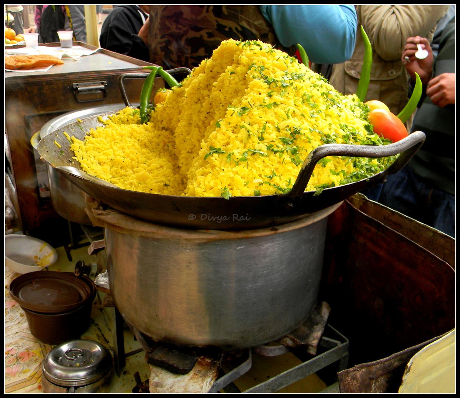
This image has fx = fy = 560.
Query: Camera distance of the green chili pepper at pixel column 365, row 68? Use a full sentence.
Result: The green chili pepper at pixel column 365, row 68 has a depth from the camera of 103.0 cm.
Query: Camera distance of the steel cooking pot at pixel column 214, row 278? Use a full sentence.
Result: The steel cooking pot at pixel column 214, row 278 has a depth from the camera of 85.1 cm.
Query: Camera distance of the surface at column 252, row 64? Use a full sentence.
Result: The surface at column 252, row 64 has a depth from the camera of 91.0 cm.
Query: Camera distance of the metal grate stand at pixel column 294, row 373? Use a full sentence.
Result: The metal grate stand at pixel column 294, row 373 has a depth from the camera of 93.8 cm.
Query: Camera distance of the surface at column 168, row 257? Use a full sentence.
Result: The surface at column 168, row 257 has a depth from the camera of 85.1 cm.
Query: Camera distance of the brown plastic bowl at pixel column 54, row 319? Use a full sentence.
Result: The brown plastic bowl at pixel column 54, row 319 has a depth from the camera of 122.0 cm.
